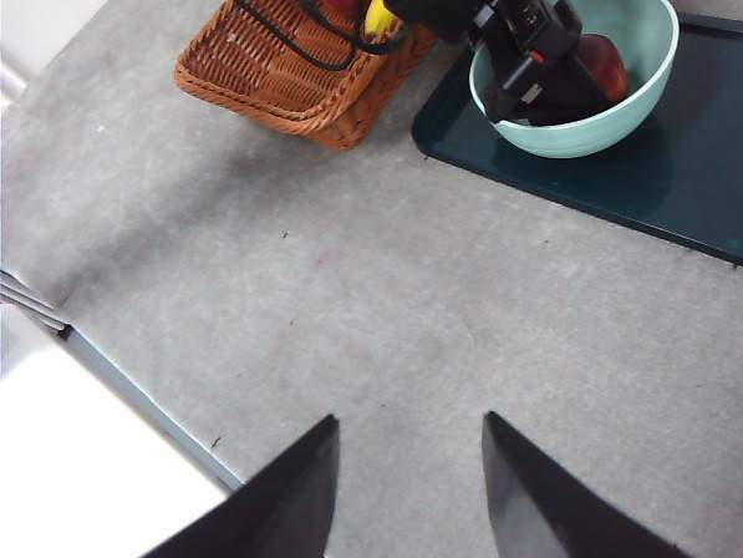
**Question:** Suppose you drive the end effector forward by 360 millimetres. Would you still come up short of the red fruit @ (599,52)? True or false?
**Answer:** false

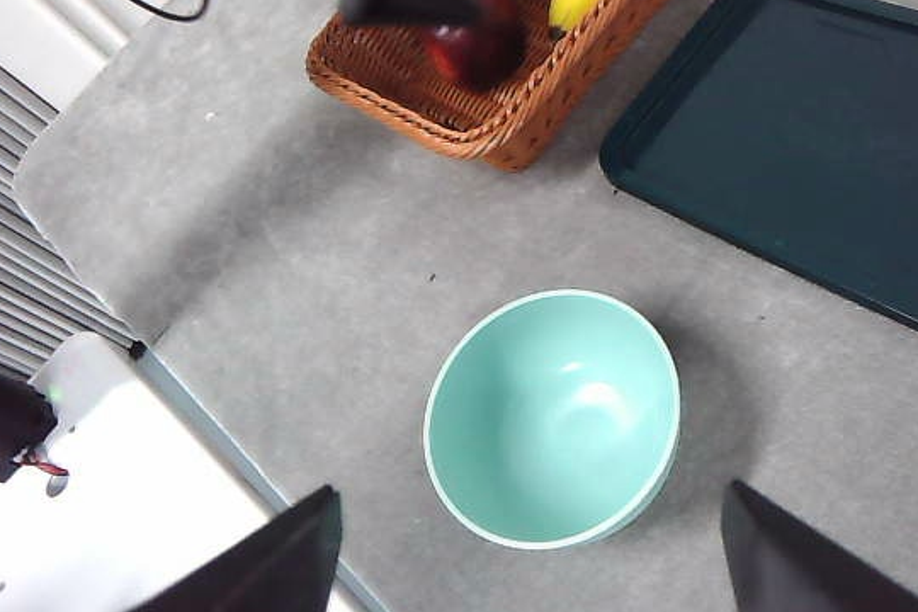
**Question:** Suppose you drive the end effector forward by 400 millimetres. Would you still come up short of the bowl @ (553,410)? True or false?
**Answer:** false

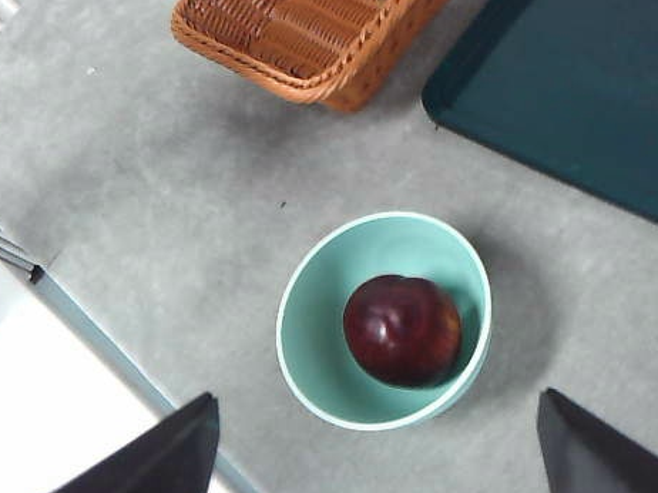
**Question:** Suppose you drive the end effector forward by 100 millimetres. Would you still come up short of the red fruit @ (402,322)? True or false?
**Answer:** true

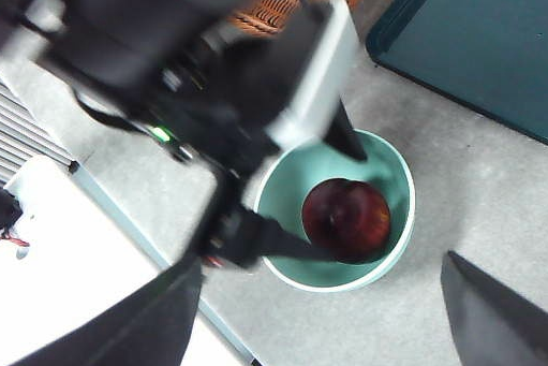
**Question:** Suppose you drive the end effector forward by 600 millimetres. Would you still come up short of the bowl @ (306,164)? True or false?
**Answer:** false

